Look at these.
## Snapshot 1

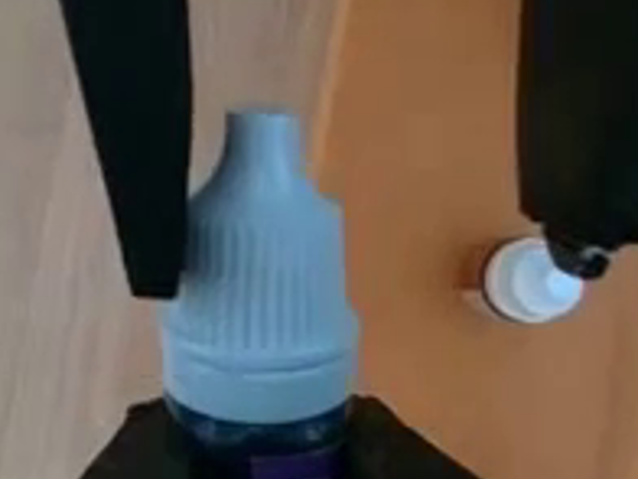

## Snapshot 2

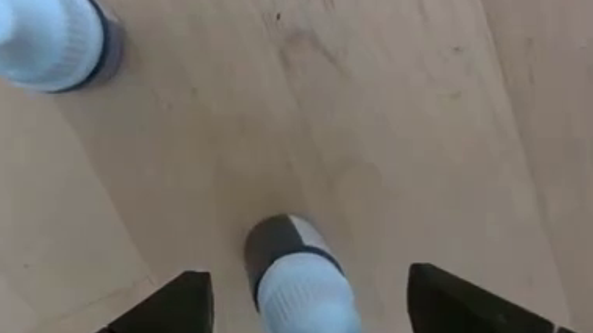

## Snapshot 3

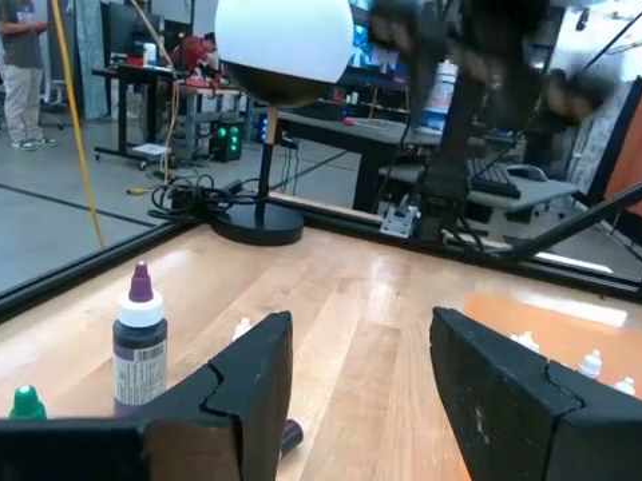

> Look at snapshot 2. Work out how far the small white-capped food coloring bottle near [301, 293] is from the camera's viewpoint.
Looks like 3.3 in.
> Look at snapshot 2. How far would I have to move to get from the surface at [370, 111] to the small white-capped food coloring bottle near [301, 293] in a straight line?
Approximately 1.8 in.
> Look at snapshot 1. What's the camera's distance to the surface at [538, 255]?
I'd estimate 9.0 in.
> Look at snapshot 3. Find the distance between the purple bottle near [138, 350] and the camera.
Approximately 10.9 in.
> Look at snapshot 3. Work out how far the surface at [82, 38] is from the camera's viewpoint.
Estimated at 166.4 in.
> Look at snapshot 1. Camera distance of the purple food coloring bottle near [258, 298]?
Around 3.7 in.
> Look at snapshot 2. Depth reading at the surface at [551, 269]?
5.0 in.
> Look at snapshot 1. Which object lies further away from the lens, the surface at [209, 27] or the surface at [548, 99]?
The surface at [209, 27] sits farther back.
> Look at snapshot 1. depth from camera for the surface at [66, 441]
Estimated at 9.8 in.
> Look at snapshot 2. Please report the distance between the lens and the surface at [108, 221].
4.1 in, roughly.
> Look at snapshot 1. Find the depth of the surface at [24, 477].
Depth: 9.7 in.
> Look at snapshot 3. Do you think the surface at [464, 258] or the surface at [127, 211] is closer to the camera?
That would be the surface at [464, 258].
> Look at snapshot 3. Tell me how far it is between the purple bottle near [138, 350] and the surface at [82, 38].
About 196.2 in.
